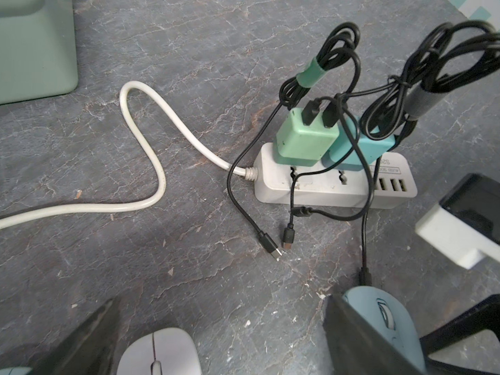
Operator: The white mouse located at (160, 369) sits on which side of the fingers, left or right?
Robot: Left
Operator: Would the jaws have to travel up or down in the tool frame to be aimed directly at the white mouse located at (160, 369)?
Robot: Down
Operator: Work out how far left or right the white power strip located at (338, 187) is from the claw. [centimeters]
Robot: Right: 11.0cm
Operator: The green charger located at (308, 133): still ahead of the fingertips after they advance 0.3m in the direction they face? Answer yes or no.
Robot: No
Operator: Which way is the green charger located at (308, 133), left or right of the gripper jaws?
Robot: Right
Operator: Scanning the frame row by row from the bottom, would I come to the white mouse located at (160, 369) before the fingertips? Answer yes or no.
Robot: Yes
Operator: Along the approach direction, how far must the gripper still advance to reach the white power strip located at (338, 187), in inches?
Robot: 5.1in
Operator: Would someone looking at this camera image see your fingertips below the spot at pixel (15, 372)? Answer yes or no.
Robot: No
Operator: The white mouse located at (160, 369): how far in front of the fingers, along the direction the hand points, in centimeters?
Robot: 2.3cm
